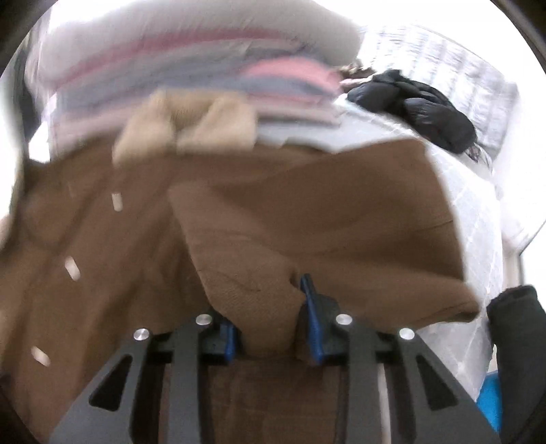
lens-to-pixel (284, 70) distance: 35.4 cm
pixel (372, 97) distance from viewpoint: 63.1 cm
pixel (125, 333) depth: 12.3 cm
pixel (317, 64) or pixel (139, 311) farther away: pixel (317, 64)
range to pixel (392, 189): 15.0 cm
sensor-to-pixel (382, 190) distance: 15.4 cm
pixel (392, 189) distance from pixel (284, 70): 37.2 cm
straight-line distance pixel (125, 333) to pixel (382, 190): 23.9 cm
